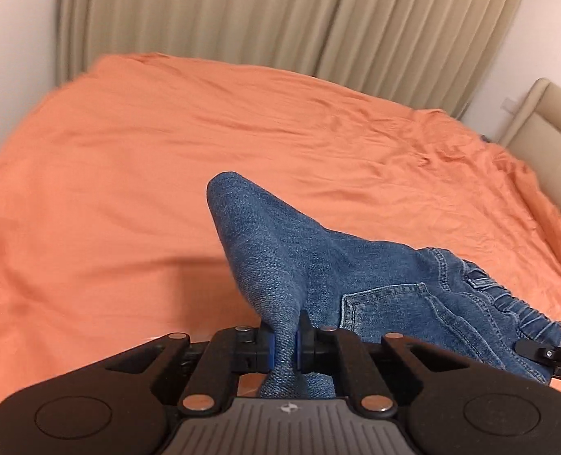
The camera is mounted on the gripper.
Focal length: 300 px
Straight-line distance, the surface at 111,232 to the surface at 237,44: 1.37 metres.
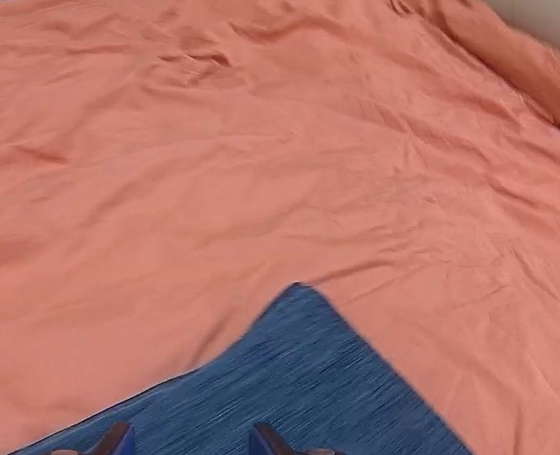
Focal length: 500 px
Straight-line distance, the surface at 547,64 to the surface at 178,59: 0.57 metres.
